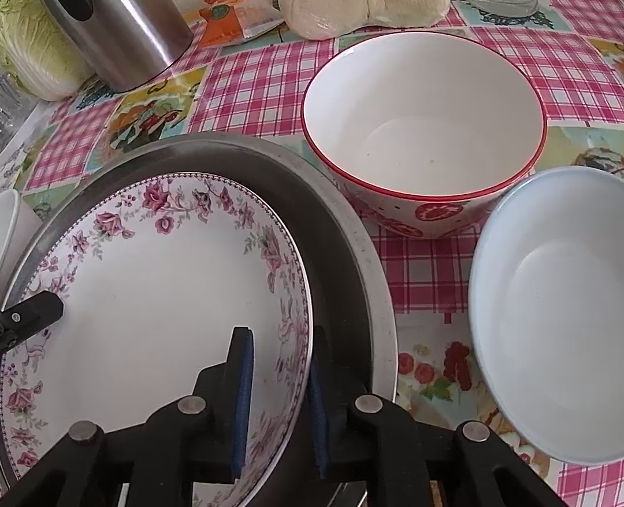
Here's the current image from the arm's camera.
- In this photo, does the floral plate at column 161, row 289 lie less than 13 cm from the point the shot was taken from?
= No.
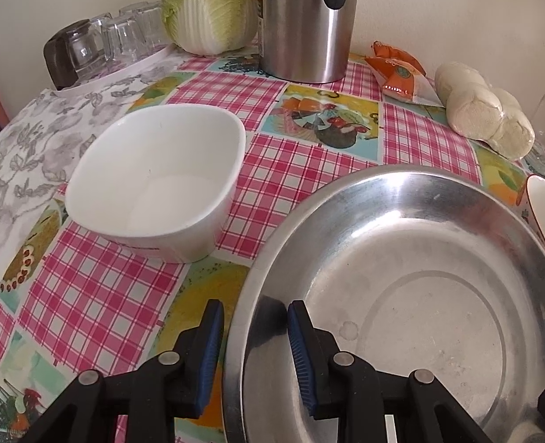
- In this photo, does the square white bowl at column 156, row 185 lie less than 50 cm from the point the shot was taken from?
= Yes.
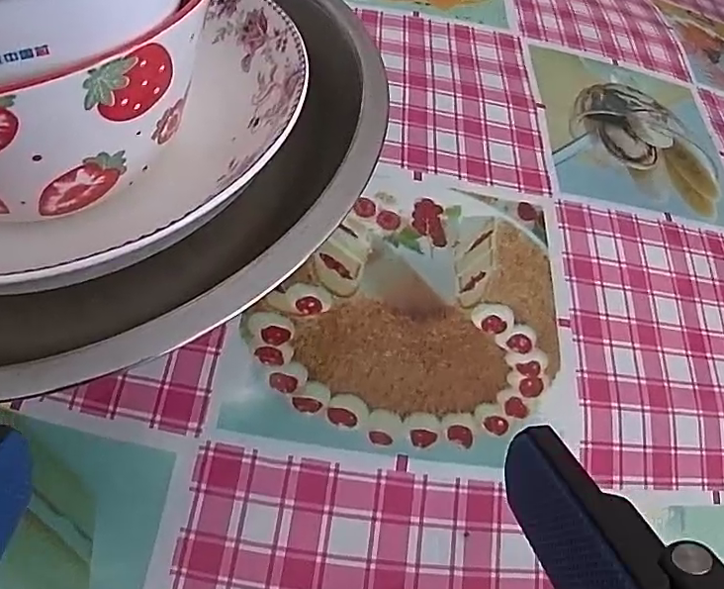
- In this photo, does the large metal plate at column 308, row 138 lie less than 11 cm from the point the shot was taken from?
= No.
